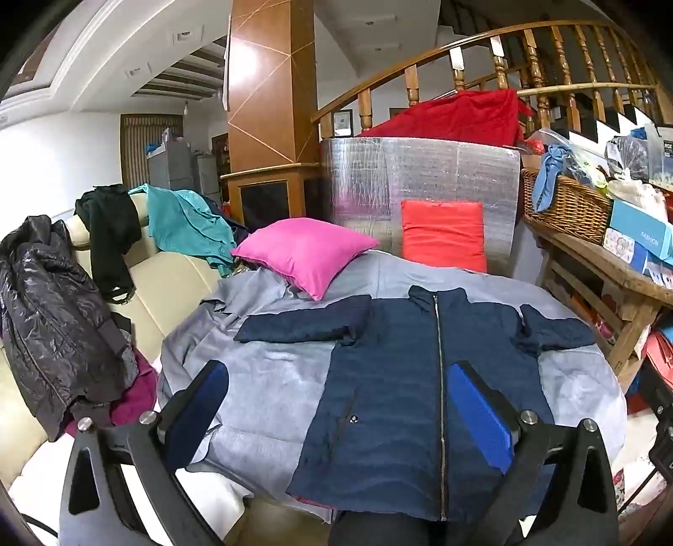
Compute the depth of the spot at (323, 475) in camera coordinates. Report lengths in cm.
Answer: 31.6 cm.
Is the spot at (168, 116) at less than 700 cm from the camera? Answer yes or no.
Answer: Yes.
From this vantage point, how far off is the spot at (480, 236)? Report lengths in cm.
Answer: 107.5 cm.
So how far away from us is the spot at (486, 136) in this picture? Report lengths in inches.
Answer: 37.4 in.
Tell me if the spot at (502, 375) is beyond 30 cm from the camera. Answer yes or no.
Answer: Yes.
